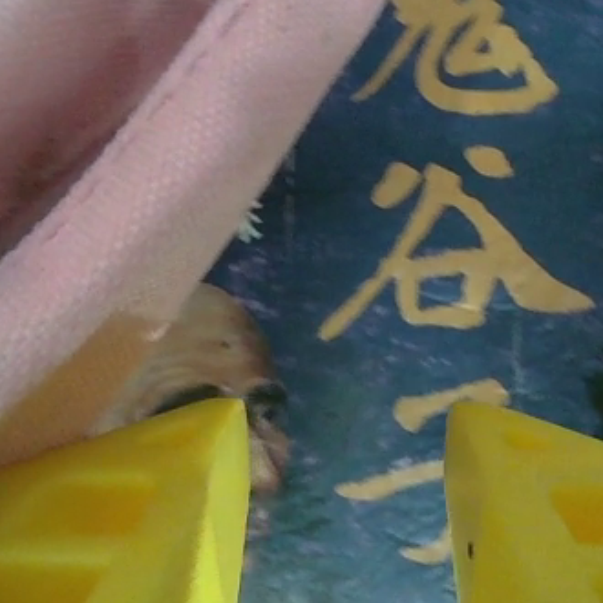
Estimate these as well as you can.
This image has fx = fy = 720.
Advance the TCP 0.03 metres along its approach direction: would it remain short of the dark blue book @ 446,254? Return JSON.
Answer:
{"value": true}
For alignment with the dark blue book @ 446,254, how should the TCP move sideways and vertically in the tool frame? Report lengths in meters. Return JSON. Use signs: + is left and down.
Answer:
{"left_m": -0.02, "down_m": 0.00}
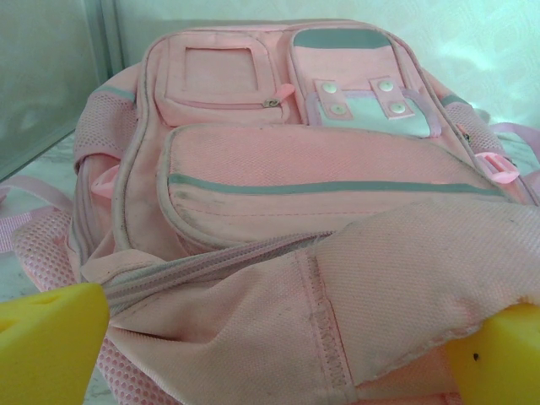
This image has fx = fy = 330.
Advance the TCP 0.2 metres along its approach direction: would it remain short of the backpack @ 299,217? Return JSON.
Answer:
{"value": false}
